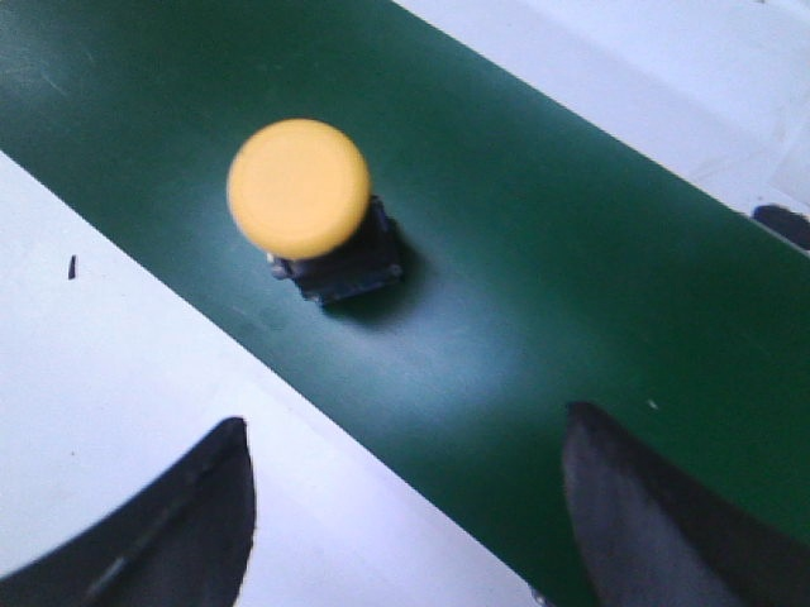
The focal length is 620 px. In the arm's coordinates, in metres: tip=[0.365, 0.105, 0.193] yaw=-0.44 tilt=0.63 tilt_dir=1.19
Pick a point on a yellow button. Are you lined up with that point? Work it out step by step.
Yellow button: pixel (299, 182)
Going straight down, the gripper lands at: (429, 459)
Error right in the image ≈ -0.029 m
Error up in the image ≈ 0.068 m
Image right, in the arm's axes = (cos(yaw), sin(yaw)) = (cos(-0.44), sin(-0.44)) = (0.905, -0.426)
Image up, in the arm's axes = (-sin(yaw), cos(yaw)) = (0.426, 0.905)
Move = error right · image right + error up · image up = -0.029 · (0.905, -0.426) + 0.068 · (0.426, 0.905) = (0.003, 0.074) m
Goal = tip + move = (0.365, 0.105) + (0.003, 0.074) = (0.368, 0.179) m
Distance to move = √(0.003² + 0.074²) = 0.074 m
Lined up (within 0.02 m)? 0.074 ≥ 0.02, so no
